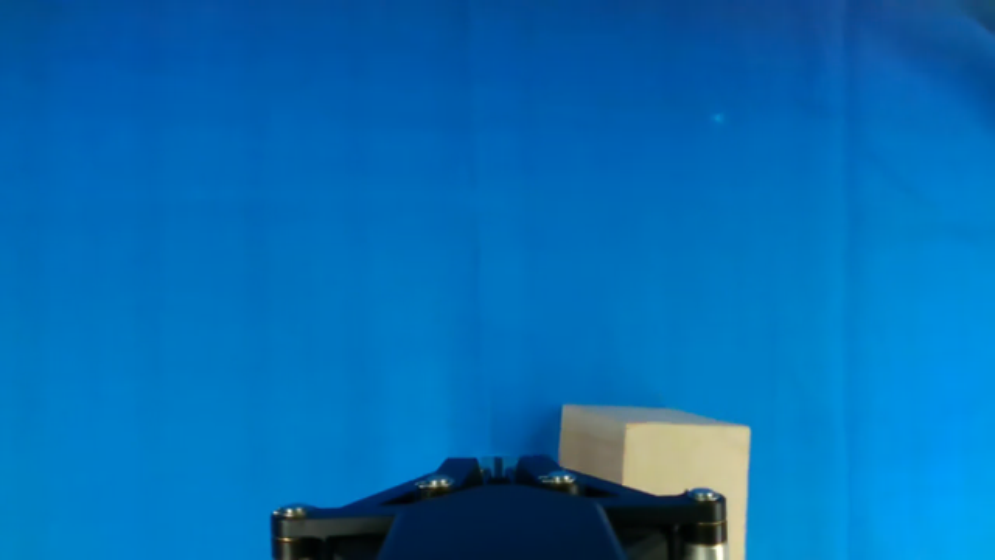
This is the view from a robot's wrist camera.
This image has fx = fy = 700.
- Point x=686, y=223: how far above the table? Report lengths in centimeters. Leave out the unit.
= 0.0
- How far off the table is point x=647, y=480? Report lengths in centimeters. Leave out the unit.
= 5.9
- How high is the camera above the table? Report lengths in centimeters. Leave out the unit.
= 30.1
